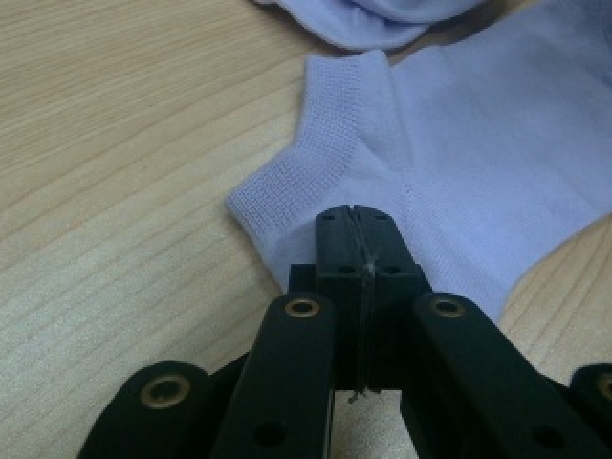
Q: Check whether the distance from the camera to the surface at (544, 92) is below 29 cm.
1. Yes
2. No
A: 1. Yes
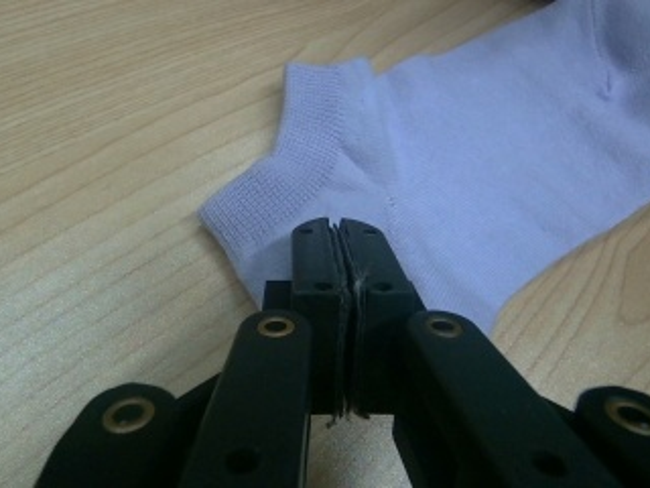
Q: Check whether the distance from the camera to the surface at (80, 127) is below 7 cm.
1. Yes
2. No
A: 2. No
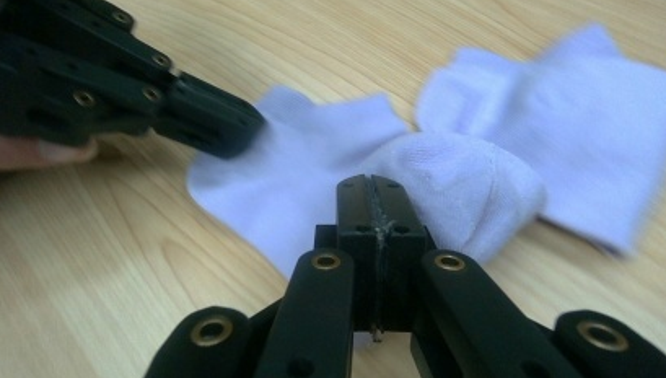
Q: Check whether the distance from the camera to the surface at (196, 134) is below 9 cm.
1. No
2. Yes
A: 1. No
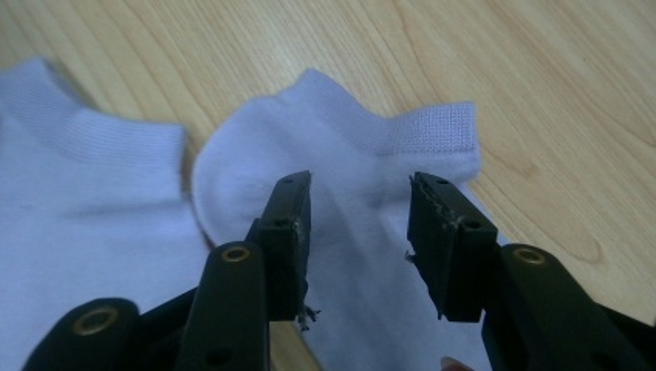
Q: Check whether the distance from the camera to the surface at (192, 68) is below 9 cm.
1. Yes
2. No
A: 2. No
